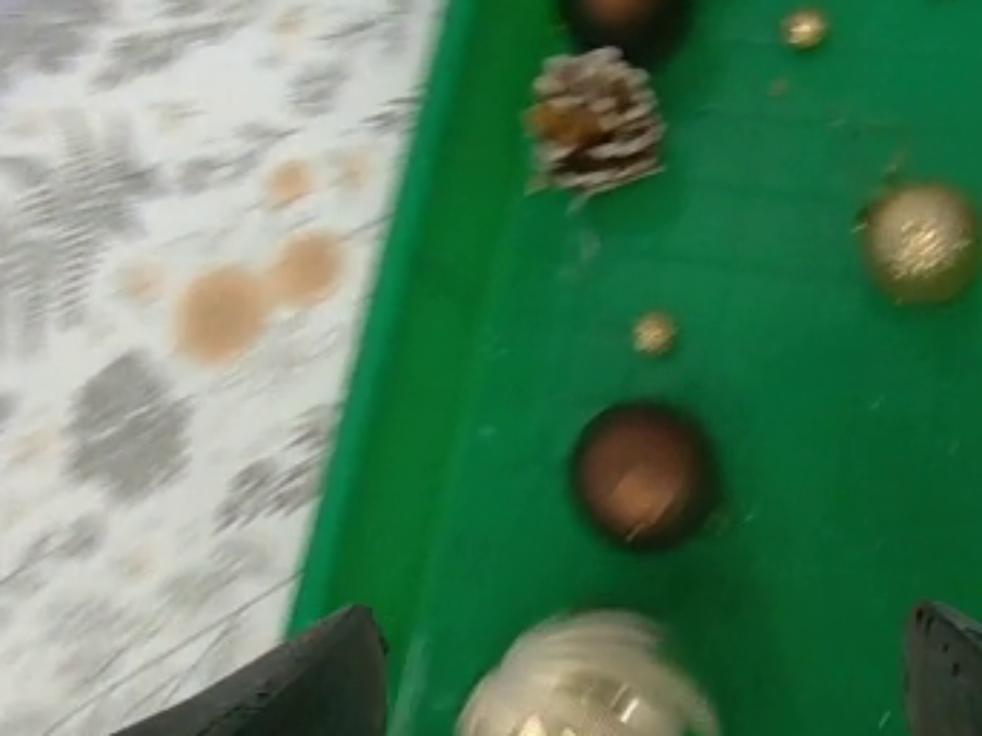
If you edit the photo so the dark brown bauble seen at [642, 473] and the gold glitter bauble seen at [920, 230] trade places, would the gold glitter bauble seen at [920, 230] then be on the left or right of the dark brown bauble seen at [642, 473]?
Left

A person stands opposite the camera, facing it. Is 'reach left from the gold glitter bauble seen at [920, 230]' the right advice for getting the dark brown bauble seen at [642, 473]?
No

